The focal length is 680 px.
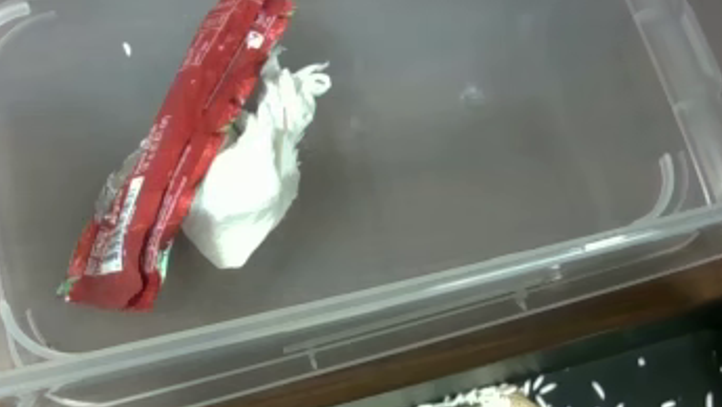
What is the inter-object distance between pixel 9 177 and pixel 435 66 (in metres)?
0.174

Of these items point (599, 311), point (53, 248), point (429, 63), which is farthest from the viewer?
point (429, 63)

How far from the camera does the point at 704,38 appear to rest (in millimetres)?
296

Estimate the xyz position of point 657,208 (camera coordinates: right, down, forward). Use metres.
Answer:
(0.122, 0.003, 0.284)

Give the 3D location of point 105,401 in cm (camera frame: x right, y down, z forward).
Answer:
(-8.8, 6.8, 22.7)

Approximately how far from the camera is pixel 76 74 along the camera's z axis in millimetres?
267

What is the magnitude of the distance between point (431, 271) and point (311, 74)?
87mm

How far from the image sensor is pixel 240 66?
242 millimetres

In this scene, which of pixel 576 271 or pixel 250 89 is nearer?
pixel 250 89

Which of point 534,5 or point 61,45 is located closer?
point 61,45

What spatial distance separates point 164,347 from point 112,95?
0.152 metres

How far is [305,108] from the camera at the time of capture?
247 millimetres

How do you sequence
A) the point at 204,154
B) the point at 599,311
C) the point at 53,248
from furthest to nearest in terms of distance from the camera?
1. the point at 599,311
2. the point at 53,248
3. the point at 204,154

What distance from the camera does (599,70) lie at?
30.3 centimetres

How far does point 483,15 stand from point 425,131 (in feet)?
0.206

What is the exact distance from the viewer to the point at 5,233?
24.1 cm

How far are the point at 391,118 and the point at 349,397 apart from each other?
0.113m

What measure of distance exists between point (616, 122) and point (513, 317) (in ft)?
0.327

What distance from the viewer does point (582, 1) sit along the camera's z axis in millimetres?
314

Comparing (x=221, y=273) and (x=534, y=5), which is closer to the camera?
(x=221, y=273)

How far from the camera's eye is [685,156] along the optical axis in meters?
0.292

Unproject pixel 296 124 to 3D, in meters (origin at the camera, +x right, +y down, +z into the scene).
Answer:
(-0.023, -0.027, 0.243)

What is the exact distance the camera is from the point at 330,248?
0.259 metres
